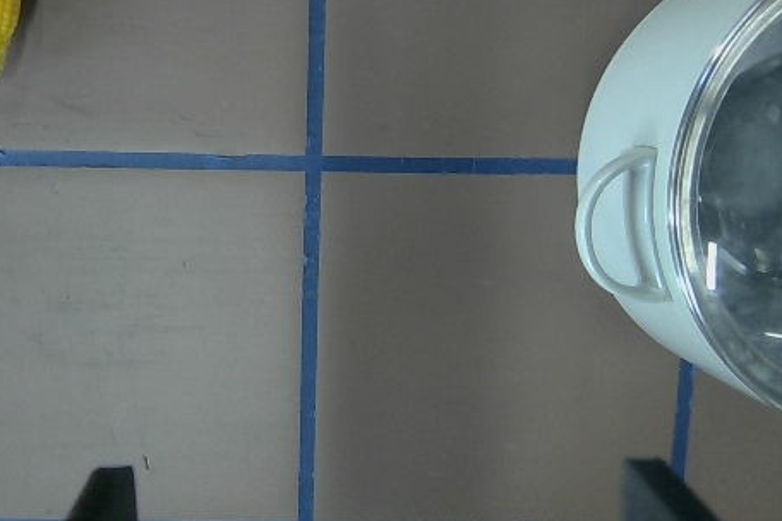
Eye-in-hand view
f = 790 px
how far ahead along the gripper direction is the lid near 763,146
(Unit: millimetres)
294 millimetres
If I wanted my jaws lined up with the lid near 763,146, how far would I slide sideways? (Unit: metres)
right by 0.245 metres
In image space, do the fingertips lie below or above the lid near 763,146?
below
